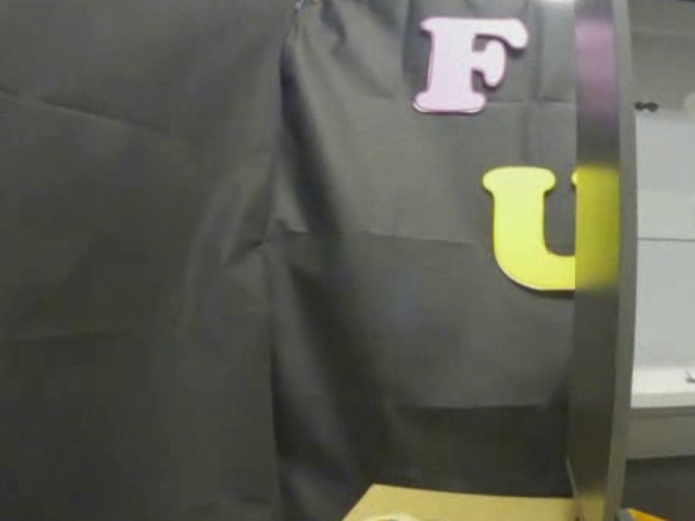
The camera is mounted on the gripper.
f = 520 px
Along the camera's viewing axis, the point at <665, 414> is 32.7 cm out.
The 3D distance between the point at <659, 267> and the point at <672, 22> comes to 25.3 cm.
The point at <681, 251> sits 33.5 cm from the camera.
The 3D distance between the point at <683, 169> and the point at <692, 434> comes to 25.5 cm.
